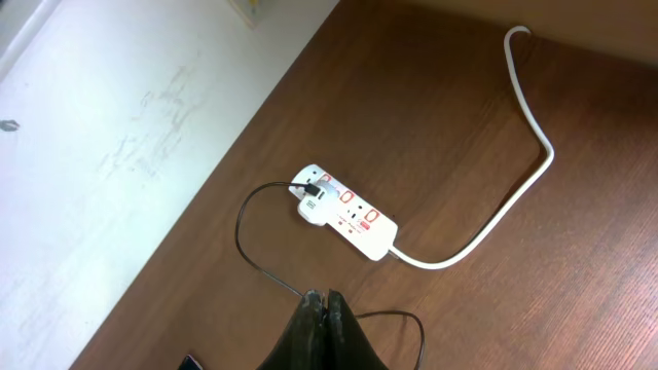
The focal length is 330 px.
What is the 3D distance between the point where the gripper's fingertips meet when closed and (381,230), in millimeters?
426

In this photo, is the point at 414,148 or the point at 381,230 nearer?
the point at 381,230

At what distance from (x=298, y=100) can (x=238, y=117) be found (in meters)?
0.137

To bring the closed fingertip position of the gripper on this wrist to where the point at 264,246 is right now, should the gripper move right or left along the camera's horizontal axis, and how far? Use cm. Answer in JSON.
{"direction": "left", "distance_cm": 11.4}

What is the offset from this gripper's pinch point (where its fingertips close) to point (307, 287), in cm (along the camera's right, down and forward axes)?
(-3.0, 13.9, 46.6)

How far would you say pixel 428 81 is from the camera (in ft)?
1.954

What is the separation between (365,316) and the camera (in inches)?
19.93

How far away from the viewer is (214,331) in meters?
0.607

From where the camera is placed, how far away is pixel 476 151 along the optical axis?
51.9cm

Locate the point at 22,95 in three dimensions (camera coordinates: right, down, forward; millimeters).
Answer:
(-407, -119, 443)

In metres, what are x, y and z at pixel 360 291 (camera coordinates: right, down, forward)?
(0.054, 0.168, 0.522)

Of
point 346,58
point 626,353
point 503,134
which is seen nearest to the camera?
point 626,353

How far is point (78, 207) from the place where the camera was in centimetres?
56.6

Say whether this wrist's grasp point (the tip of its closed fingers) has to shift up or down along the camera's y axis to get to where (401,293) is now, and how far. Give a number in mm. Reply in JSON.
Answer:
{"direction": "down", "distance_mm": 128}

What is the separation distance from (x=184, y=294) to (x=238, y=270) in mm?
133

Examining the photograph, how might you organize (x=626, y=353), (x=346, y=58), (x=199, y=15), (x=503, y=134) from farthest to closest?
1. (x=346, y=58)
2. (x=199, y=15)
3. (x=503, y=134)
4. (x=626, y=353)

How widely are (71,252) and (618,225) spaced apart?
2.788 feet

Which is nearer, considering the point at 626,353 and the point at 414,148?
the point at 626,353

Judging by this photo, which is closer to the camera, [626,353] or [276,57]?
[626,353]

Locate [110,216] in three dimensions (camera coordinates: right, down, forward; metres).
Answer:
(-0.402, 0.061, 0.618)

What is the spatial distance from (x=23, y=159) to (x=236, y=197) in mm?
337

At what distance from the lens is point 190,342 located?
619 millimetres

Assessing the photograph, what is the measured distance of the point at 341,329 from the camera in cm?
6.9

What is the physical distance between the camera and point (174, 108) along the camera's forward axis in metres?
0.606

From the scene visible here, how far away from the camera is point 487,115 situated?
53.0cm

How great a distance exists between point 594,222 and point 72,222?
2.624ft

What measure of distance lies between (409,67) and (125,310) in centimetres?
77.0
